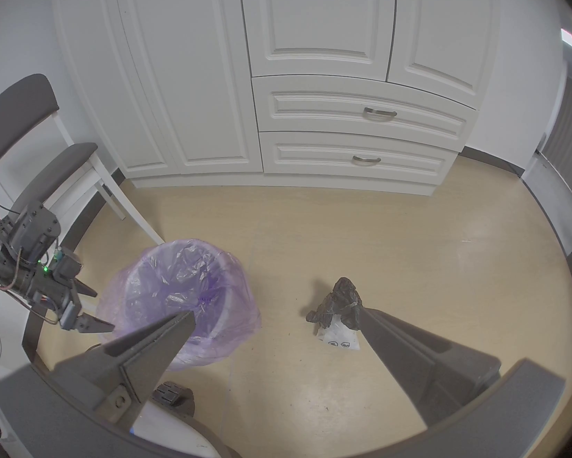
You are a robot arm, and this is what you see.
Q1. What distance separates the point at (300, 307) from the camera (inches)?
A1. It's about 18.9 in away.

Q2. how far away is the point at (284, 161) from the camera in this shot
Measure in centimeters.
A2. I'd say 66.7 cm.

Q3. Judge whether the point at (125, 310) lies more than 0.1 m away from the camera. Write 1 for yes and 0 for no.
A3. 1

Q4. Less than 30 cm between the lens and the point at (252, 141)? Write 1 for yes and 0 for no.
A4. 0

